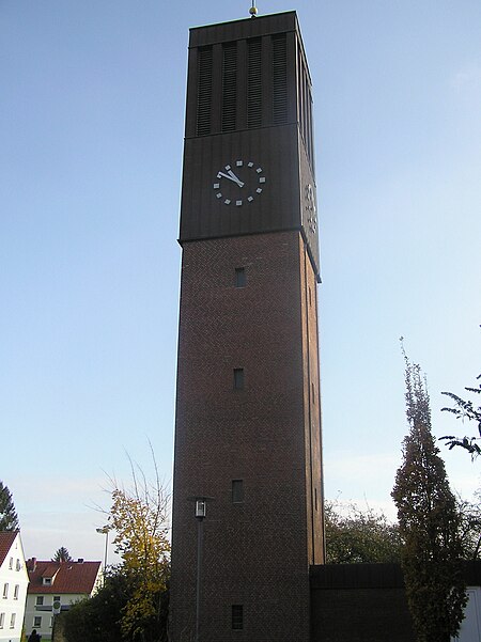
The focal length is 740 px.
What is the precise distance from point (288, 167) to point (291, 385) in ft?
28.1

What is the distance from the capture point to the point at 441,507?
63.1ft

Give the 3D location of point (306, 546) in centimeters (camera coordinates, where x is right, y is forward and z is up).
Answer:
(203, 2283, -697)

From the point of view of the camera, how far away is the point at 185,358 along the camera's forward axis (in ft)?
86.4

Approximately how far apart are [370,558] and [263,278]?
20018mm

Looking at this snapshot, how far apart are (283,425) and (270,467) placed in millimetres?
1441

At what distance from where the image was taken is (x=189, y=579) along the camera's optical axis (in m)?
23.3

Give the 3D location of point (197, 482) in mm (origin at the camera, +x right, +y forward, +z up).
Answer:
(-1430, 24406, -5333)

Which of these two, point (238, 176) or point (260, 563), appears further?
point (238, 176)

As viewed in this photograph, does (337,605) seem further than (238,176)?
No

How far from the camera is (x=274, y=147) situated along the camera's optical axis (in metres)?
28.5

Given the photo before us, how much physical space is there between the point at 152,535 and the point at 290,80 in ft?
60.9

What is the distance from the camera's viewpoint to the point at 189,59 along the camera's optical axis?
31.5 m

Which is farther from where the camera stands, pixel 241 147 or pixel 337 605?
pixel 241 147

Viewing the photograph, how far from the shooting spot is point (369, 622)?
72.6ft

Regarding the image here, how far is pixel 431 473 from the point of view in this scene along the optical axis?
1972 cm

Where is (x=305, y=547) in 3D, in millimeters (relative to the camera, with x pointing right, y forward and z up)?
(1997, 22812, -6999)

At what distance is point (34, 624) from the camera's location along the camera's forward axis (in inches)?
2813

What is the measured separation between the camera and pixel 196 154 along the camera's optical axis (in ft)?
96.4

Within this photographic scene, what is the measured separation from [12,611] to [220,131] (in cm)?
3994

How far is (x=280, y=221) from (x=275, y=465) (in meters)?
8.93
